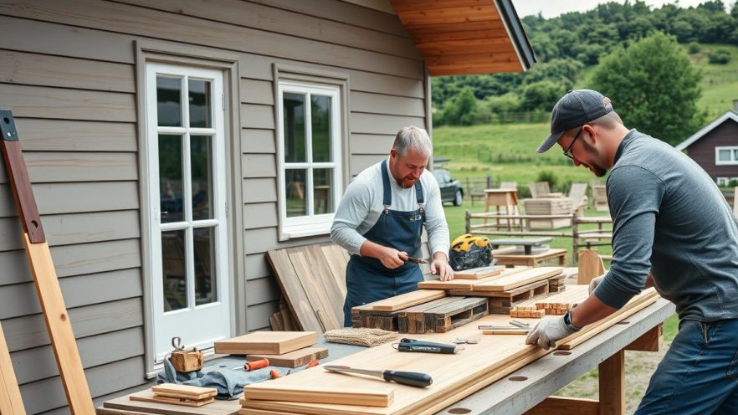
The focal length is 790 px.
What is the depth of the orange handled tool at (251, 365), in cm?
301.0
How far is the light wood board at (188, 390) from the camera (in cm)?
261.5
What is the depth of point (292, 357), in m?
3.064
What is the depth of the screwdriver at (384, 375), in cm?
249.0
